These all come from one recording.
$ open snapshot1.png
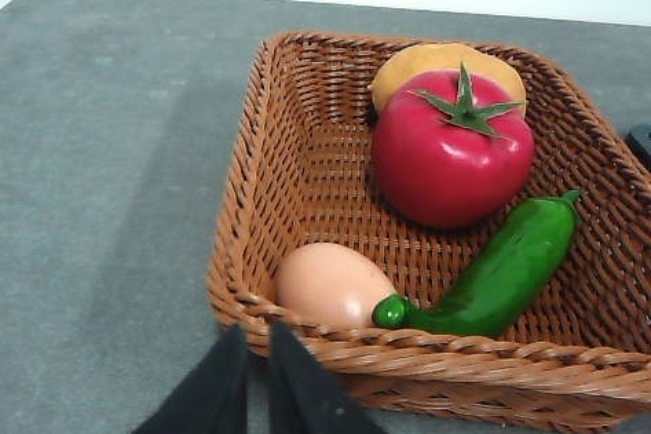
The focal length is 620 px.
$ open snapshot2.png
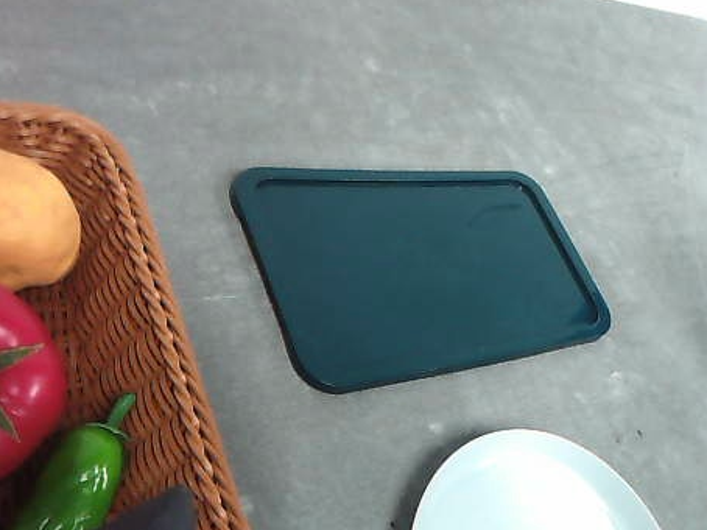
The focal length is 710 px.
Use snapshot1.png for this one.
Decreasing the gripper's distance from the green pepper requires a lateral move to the right.
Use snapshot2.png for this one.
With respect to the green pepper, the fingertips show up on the right side of the frame.
